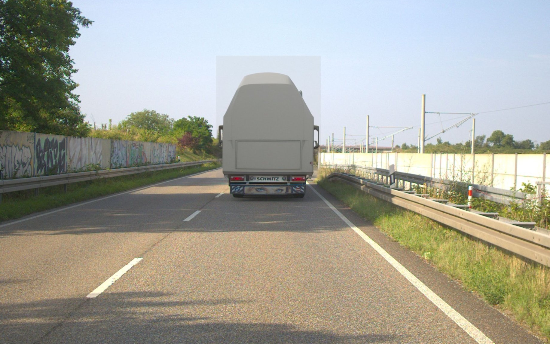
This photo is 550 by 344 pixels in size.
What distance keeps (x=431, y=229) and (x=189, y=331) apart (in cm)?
968

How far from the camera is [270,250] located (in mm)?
15686

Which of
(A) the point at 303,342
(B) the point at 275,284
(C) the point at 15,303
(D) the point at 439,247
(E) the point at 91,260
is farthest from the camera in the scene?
(D) the point at 439,247

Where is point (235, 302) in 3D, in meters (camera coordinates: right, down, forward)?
(-0.40, 1.30, 10.35)

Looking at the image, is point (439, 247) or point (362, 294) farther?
point (439, 247)

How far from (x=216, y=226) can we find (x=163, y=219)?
2.53m

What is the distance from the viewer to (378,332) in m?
8.75

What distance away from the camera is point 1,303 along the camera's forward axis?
1016cm

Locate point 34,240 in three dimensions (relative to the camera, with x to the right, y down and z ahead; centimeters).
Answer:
(-399, 113, 1705)

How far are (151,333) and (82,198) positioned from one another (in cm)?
2183

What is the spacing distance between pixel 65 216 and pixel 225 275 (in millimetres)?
11708

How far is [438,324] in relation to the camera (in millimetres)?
9167

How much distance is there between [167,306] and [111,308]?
553 millimetres

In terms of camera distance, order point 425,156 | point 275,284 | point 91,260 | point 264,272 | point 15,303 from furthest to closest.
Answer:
point 425,156 → point 91,260 → point 264,272 → point 275,284 → point 15,303

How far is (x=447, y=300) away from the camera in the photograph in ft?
34.9

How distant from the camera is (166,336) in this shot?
8.42m

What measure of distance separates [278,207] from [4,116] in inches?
362

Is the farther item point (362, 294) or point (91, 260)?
point (91, 260)

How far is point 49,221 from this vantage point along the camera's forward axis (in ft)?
71.0

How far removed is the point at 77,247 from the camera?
16004 mm

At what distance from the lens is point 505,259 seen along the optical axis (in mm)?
12848

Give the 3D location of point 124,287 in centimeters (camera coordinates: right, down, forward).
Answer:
(-166, 126, 1137)

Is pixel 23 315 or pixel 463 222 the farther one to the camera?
pixel 463 222
